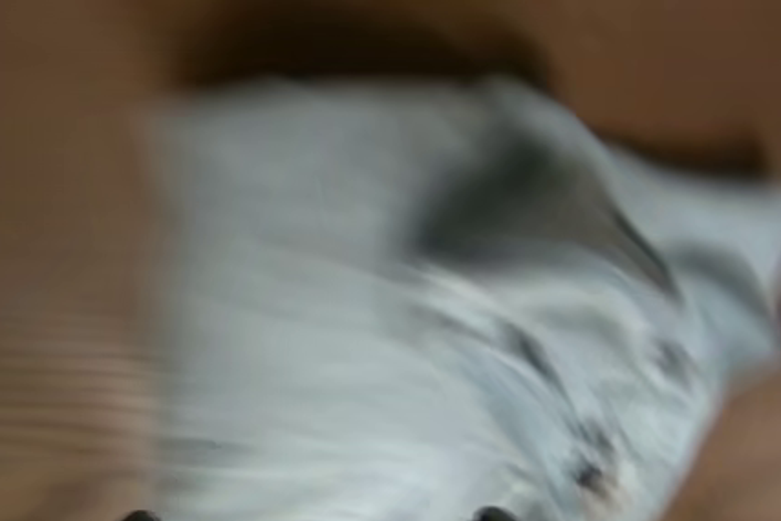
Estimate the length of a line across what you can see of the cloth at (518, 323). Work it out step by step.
True span ≈ 26.0 cm
Opposite edges: (166, 318), (777, 327)
Apparent span = √((777 − 166)² + (327 − 318)²) = 611 px
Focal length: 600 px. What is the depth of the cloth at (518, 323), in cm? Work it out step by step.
Depth = focal length × true span ÷ apparent span = 600 × 26.0 ÷ 611 = 25.5 cm
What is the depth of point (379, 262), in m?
0.23
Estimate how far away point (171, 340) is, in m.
0.23
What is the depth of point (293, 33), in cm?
20.0
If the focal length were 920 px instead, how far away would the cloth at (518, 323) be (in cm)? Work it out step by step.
Depth = focal length × true span ÷ apparent span = 920 × 26.0 ÷ 611 = 39.1 cm
